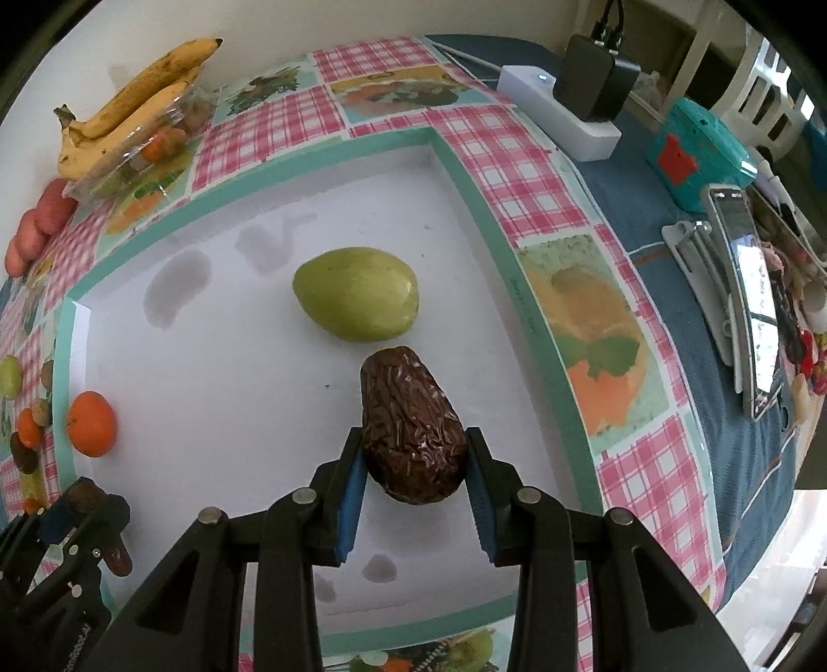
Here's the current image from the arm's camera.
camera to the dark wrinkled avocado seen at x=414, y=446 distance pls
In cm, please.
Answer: Around 9.5 cm.
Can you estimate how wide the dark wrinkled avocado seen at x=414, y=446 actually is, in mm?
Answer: I'd put it at 32 mm.
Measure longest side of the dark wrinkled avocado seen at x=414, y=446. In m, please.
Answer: I'd say 0.054 m.
